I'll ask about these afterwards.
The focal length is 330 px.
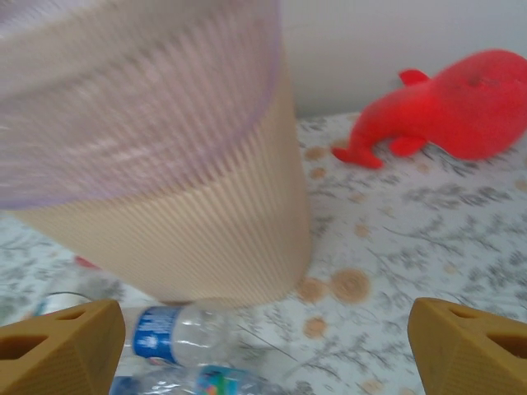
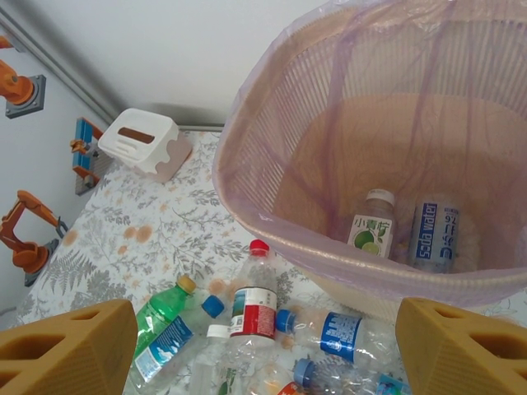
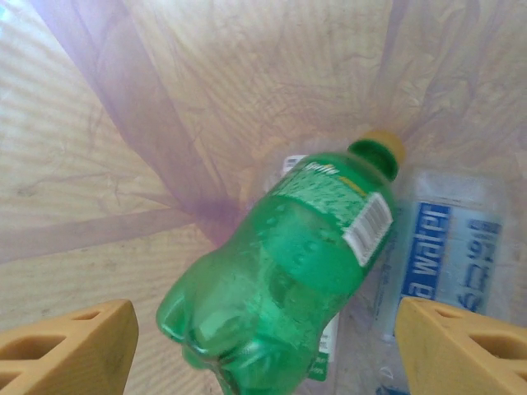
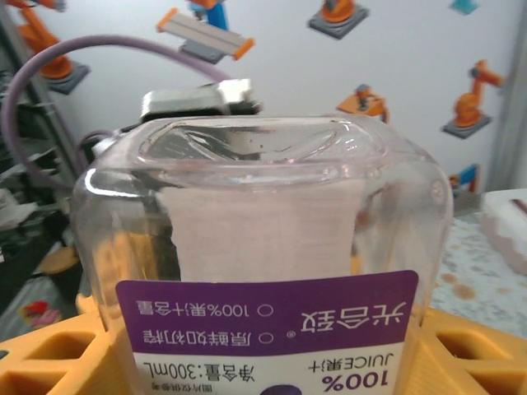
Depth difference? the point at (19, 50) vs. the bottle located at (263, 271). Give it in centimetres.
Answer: 54.1 cm more distance.
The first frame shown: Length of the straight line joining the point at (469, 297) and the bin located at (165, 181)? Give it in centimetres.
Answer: Around 28.8 cm, point to point.
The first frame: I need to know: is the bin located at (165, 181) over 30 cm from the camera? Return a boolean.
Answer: false
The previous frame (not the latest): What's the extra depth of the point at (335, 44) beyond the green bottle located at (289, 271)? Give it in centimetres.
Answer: By about 3.1 cm.
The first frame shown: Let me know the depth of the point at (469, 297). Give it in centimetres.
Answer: Looks like 29.3 cm.
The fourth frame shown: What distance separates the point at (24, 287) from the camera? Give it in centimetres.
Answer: The camera is 87.3 cm from the point at (24, 287).
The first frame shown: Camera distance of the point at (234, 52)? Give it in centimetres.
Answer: I'd estimate 13.3 cm.
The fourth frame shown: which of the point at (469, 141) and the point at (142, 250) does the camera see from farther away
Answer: The point at (469, 141) is the more distant one.
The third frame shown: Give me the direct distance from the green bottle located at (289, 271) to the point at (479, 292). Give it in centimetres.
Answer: My estimate is 12.3 cm.
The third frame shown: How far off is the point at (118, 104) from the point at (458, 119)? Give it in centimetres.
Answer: Approximately 15.7 cm.
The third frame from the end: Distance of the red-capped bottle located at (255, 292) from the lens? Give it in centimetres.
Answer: 45.4 cm or so.
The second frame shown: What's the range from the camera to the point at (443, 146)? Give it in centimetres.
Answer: The point at (443, 146) sits about 39.1 cm away.
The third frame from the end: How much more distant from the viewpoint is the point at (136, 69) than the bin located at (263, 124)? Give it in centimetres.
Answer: Something like 45.0 cm.
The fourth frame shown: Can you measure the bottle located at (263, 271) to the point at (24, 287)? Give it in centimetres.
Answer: roughly 106.7 cm
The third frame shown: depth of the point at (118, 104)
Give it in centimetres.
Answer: The camera is 12.9 cm from the point at (118, 104).
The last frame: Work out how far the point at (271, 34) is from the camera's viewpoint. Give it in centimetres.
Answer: The depth is 65.6 cm.
